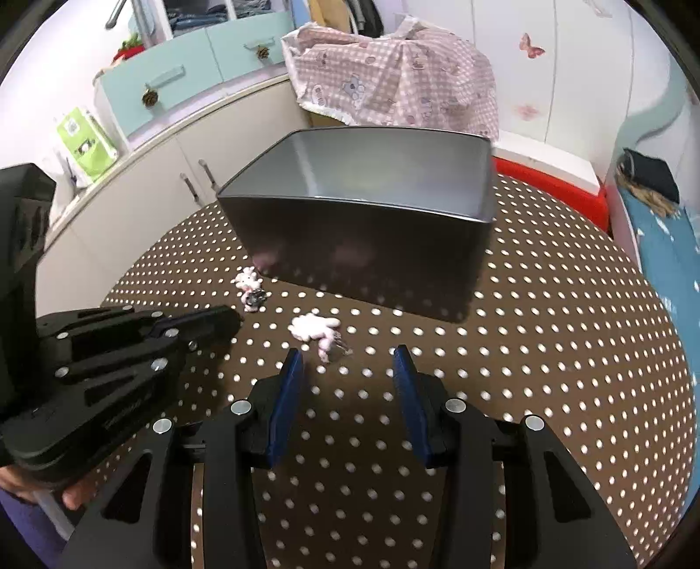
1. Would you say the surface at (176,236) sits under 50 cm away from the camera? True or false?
true
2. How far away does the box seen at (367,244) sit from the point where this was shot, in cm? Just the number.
11.8
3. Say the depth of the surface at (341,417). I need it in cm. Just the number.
11.7
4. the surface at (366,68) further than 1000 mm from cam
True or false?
false
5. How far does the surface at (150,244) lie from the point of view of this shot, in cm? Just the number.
61.8
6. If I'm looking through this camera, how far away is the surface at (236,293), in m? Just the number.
0.178
